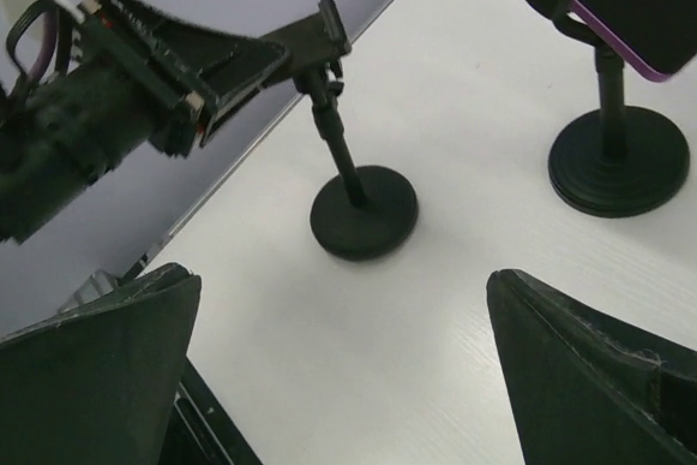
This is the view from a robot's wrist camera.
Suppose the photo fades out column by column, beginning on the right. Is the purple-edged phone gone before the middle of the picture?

Yes

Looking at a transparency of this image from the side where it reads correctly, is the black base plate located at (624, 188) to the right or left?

Right

